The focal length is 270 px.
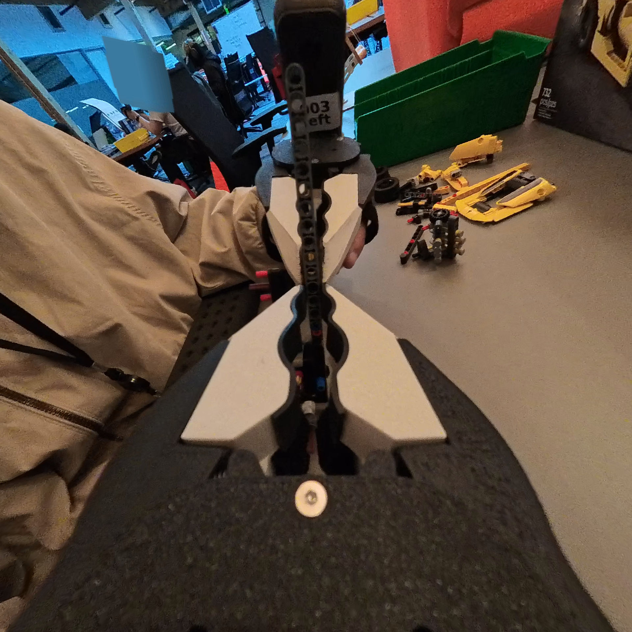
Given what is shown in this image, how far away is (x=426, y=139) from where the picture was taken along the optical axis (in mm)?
478

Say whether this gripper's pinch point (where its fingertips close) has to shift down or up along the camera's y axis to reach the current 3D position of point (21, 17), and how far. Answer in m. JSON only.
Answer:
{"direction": "up", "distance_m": 4.418}

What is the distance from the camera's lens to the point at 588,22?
329 mm

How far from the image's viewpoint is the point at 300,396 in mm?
135

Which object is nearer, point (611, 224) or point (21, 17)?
point (611, 224)

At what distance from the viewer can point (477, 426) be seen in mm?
67

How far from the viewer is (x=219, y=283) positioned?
0.383 meters

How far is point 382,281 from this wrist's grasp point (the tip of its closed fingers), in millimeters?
200

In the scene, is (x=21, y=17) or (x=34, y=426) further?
(x=21, y=17)

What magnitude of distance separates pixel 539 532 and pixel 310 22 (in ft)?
0.813

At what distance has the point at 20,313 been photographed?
0.797 ft

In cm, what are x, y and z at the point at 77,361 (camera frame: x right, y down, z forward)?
(-24.1, 4.6, 26.8)

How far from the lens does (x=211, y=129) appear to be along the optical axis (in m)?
1.165

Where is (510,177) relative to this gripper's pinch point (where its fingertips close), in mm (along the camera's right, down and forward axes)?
(254, -165, 192)

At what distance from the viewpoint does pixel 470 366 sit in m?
0.230

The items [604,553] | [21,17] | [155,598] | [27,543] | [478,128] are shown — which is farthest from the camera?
[21,17]

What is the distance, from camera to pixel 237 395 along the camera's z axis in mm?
75

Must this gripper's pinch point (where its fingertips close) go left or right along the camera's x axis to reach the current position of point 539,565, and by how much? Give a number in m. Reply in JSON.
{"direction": "right", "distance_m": 0.039}

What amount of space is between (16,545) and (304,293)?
1.300ft

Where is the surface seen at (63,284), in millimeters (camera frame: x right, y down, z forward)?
(-256, -32, 268)

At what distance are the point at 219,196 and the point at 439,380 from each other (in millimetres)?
420

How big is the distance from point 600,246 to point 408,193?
0.242 m

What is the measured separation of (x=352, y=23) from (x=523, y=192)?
10.752 ft

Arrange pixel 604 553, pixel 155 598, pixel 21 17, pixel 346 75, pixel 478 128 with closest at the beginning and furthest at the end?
pixel 155 598, pixel 604 553, pixel 478 128, pixel 346 75, pixel 21 17

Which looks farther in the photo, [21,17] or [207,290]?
[21,17]

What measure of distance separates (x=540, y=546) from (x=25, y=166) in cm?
45.8

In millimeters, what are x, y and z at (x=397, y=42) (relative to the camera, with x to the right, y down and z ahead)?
(224, -753, 730)
